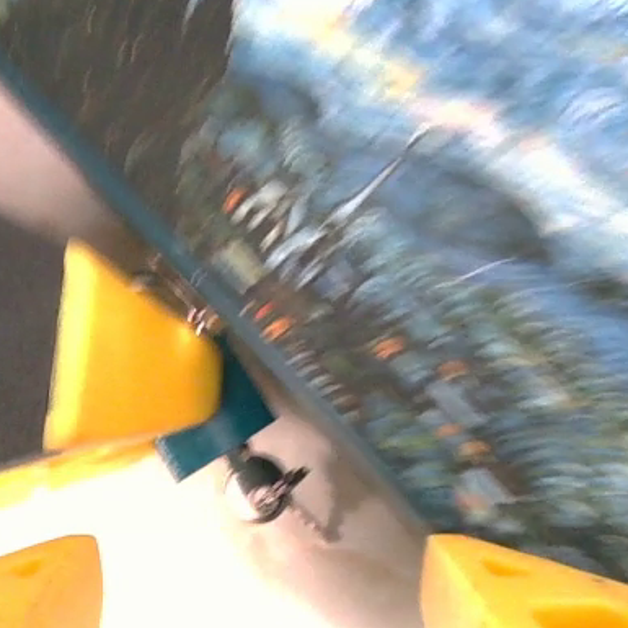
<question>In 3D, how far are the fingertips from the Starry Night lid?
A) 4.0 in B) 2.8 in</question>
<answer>B) 2.8 in</answer>
